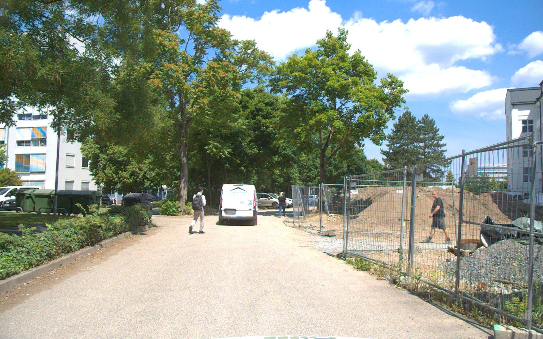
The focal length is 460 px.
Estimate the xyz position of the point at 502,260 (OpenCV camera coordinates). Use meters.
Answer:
(4.77, 1.88, 9.59)

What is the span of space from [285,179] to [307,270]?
5883 centimetres

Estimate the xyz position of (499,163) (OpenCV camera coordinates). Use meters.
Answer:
(2.62, -0.04, 5.35)

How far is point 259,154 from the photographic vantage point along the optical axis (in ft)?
132

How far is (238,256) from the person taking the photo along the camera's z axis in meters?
11.4

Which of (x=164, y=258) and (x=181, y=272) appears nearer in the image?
(x=181, y=272)

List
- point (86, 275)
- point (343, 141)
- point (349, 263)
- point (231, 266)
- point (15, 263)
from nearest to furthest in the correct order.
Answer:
point (15, 263)
point (86, 275)
point (231, 266)
point (349, 263)
point (343, 141)

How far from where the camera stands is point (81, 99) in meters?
11.3

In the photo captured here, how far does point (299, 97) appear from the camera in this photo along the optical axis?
32451mm

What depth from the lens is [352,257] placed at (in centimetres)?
1154

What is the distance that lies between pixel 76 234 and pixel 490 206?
28484 mm

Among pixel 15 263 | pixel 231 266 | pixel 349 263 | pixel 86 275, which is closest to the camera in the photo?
pixel 15 263

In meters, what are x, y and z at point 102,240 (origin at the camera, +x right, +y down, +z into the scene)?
(-4.60, 1.86, 12.09)

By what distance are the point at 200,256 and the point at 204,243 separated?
2930 millimetres

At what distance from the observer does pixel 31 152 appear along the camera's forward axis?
55159 millimetres

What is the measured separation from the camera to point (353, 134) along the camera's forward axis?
26.9 m

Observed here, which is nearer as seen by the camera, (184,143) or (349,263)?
(349,263)

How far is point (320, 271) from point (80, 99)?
718cm

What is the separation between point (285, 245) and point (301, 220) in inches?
482

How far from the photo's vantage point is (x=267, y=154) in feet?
139

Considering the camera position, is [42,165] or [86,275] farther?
[42,165]

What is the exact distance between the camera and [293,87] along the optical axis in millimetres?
32047

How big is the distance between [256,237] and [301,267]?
24.1ft
